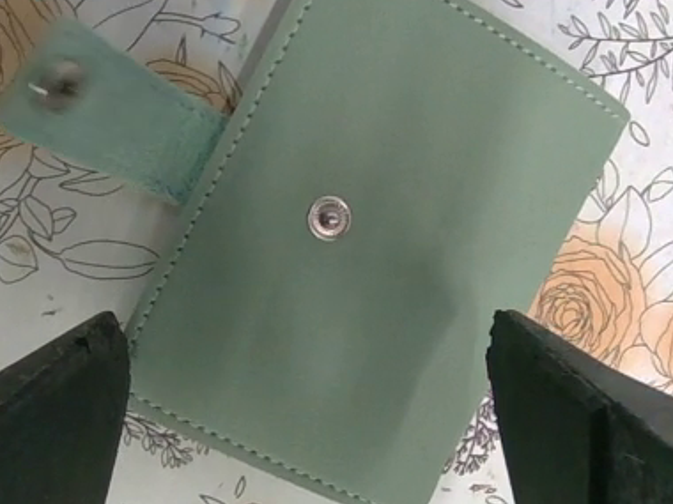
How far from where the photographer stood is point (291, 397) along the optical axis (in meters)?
0.157

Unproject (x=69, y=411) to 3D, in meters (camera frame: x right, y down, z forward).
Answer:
(-0.040, 0.024, 0.114)

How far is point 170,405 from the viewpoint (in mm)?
150

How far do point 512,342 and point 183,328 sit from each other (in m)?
0.062

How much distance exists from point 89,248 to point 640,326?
0.444 ft

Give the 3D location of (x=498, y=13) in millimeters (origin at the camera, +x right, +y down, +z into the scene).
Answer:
(36, -54, 173)

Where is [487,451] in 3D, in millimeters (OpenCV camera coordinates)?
(37, 49, 190)

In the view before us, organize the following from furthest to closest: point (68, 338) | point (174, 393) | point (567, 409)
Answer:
point (174, 393) > point (68, 338) > point (567, 409)

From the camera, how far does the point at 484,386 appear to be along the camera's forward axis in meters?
0.174

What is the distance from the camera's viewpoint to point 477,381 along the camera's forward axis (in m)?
0.172

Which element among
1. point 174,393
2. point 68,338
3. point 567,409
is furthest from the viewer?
point 174,393

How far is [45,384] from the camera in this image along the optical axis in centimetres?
10.5

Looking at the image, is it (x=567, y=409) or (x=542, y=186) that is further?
(x=542, y=186)

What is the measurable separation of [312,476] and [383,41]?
90 millimetres

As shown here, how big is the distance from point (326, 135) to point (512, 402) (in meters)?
0.061

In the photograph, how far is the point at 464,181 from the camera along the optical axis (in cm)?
16.0

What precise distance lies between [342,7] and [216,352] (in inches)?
2.83

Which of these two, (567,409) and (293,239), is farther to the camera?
(293,239)

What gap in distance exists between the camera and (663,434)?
87 millimetres

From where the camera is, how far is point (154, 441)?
166mm

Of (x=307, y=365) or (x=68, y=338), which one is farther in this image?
(x=307, y=365)

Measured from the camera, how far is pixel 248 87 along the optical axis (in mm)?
149

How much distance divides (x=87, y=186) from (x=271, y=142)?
0.129ft
